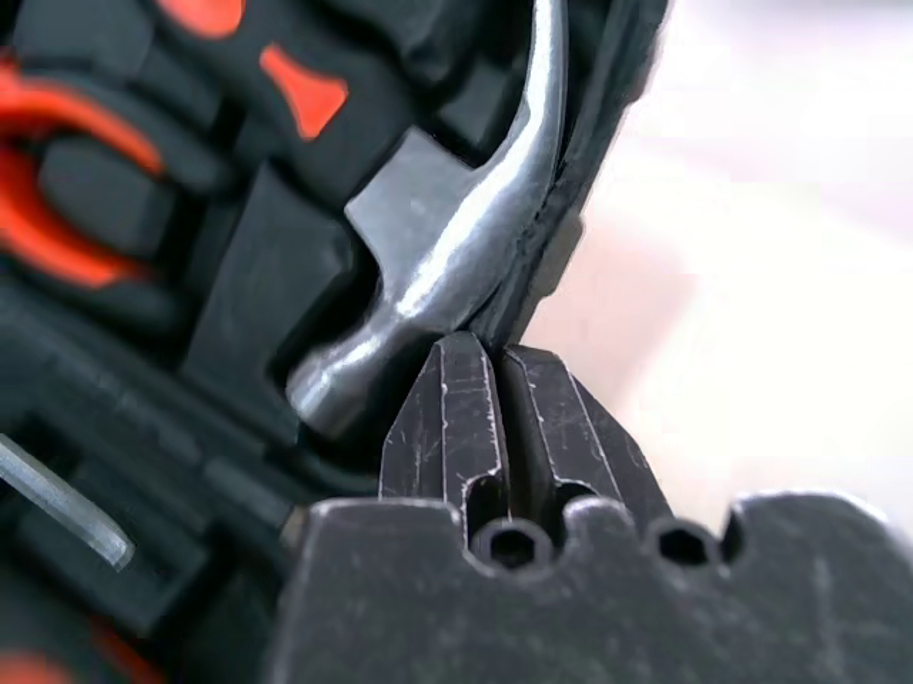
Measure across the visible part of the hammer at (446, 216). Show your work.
Real span ≈ 6.9 cm
Endpoints: (291, 403), (565, 75)
Apparent span = √((565 − 291)² + (403 − 75)²) = 427 px
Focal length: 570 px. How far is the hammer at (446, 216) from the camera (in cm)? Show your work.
Distance from the camera = focal length × real span / apparent span = 570 × 6.9 / 427 = 9.2 cm
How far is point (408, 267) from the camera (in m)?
0.09
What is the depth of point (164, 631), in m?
0.09
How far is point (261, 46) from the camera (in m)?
0.08
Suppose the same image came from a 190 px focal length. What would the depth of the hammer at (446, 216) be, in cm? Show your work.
Distance from the camera = focal length × real span / apparent span = 190 × 6.9 / 427 = 3.1 cm
